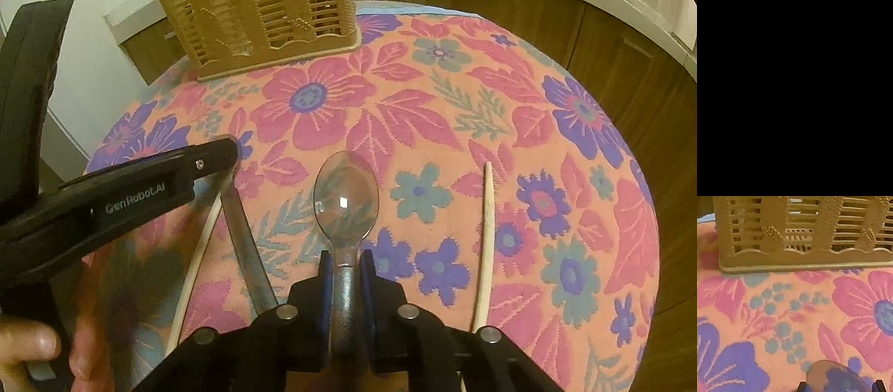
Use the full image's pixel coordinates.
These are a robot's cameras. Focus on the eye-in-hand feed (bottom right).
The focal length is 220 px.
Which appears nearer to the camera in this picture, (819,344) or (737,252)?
(819,344)

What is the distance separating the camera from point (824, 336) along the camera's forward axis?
0.499 ft

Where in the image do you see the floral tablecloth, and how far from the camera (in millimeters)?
(700, 320), 157 millimeters

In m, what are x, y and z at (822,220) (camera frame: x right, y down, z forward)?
(0.020, -0.060, 0.171)

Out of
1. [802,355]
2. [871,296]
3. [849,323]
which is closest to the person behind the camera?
[802,355]

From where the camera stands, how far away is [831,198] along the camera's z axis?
15.6 centimetres

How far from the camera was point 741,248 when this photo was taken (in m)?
0.18

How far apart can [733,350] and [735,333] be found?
0.01 m

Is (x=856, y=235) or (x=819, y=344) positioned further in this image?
(x=856, y=235)

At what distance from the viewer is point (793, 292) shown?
0.593ft

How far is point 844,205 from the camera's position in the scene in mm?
164

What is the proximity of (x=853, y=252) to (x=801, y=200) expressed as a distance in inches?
2.94

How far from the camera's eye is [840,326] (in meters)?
0.16

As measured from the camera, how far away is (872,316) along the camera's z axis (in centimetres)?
16.8

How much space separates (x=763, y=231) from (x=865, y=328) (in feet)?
0.37

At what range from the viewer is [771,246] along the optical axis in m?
0.18

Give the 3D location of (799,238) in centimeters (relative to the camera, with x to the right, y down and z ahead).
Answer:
(0.2, -4.7, 18.2)
